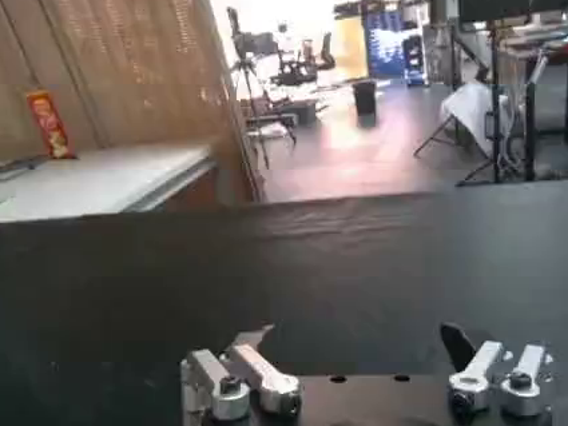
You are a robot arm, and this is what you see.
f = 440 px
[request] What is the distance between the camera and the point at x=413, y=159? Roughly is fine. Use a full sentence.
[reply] From the viewpoint of this photo, the point at x=413, y=159 is 334 centimeters away.
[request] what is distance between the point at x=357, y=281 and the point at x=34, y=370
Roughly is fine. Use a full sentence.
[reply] In the real scene, the point at x=357, y=281 and the point at x=34, y=370 are separated by 32 centimeters, point to point.
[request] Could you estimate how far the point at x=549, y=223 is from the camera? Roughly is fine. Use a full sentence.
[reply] The point at x=549, y=223 appears at a camera distance of 45 centimeters.
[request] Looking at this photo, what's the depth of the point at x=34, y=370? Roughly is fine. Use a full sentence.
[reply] In camera coordinates, the point at x=34, y=370 has a depth of 43 centimeters.
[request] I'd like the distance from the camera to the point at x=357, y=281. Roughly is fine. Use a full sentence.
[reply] The point at x=357, y=281 has a depth from the camera of 44 centimeters.
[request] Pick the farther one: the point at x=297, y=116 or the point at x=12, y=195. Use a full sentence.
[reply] Of the point at x=297, y=116 and the point at x=12, y=195, the one with the larger depth is the point at x=297, y=116.
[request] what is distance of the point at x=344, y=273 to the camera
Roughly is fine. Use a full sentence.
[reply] The estimated depth of the point at x=344, y=273 from the camera is 46 centimeters.
